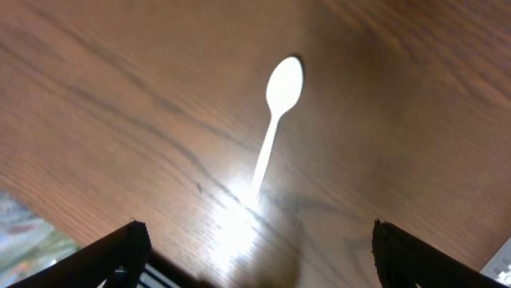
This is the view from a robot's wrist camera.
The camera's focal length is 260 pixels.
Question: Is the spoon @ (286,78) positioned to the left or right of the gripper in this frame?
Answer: right

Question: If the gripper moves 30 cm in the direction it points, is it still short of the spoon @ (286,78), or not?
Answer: No.

